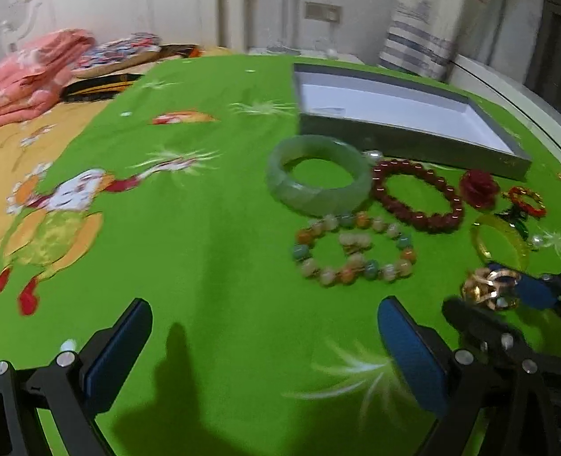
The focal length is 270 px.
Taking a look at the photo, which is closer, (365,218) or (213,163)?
(365,218)

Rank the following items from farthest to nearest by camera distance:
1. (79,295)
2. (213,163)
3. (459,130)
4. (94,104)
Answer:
(94,104), (459,130), (213,163), (79,295)

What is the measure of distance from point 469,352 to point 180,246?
15.6 cm

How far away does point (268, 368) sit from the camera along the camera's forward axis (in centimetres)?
11.7

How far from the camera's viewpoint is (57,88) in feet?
2.401

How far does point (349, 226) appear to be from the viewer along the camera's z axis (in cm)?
17.5

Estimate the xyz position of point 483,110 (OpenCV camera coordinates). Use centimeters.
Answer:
(30.8, -17.3, 30.0)

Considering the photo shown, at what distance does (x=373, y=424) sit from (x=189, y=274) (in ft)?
0.409

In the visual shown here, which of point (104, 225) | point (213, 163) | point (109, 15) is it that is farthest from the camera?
point (109, 15)

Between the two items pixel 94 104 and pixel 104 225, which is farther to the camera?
pixel 94 104

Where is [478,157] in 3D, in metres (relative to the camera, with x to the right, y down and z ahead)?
(0.205, -0.071, 0.222)

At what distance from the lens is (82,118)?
636mm

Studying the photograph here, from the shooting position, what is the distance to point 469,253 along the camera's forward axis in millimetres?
166

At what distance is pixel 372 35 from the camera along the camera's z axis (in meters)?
1.030

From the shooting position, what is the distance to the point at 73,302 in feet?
0.412

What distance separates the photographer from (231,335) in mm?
126

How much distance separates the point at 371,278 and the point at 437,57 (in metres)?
0.882

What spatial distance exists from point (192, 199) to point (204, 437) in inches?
5.86

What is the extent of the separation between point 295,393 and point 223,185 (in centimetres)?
14.5

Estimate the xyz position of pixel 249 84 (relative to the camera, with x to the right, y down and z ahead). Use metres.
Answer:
(-0.039, -0.193, 0.333)

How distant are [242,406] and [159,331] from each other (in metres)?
0.056

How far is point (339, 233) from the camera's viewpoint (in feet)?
0.565

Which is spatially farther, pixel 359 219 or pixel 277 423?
pixel 359 219
